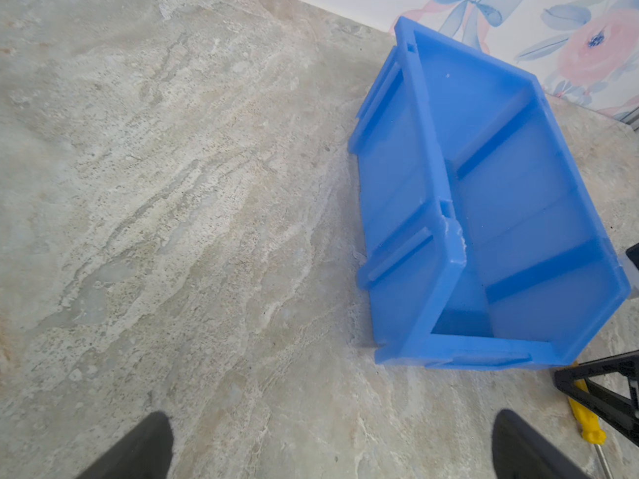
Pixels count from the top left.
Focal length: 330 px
Operator: Can you tell me which is farther away, the point at column 383, row 327 or the point at column 576, row 403? Return JSON.
Robot: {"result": "point at column 576, row 403"}
Operator: How far off is the point at column 215, row 192 from whoever took this picture in centimeters? Return JSON.
Robot: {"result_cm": 27.2}
Operator: Checking: how far is the point at column 163, row 430 from my camera right now in centimeters? Return JSON.
Robot: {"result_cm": 9.0}
Operator: What depth would a depth sensor at the camera report for the point at column 539, row 376 in centimeters? Return JSON.
Robot: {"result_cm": 30.3}
Operator: Say how far the point at column 539, row 376 is from the point at column 215, row 192. Answer in centimeters. Return JSON.
Robot: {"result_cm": 33.2}
